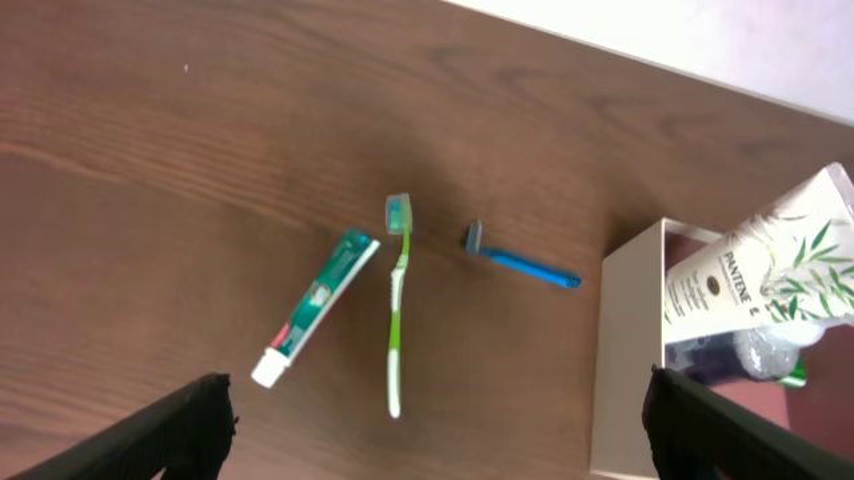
Question: By how much should the gripper move forward to bring its tips level with the toothpaste at 318,307?
(A) 20.8 centimetres (B) 81.2 centimetres (C) 10.5 centimetres (D) 41.1 centimetres
Answer: A

Question: Left or right of the gripper: the toothpaste at 318,307?
(A) left (B) right
Answer: A

